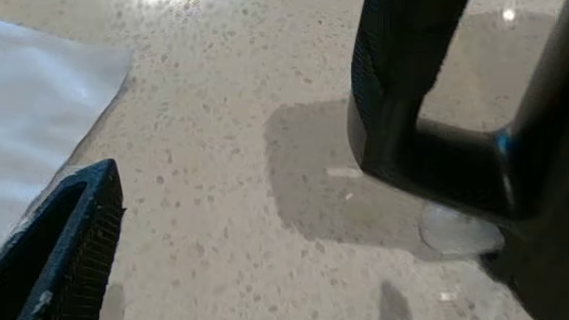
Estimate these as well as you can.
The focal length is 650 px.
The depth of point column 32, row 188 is 27.6 cm.
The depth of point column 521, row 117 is 19.4 cm.
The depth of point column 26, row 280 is 9.6 cm.
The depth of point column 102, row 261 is 11.4 cm.
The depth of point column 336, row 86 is 30.8 cm.
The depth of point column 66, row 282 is 9.5 cm.
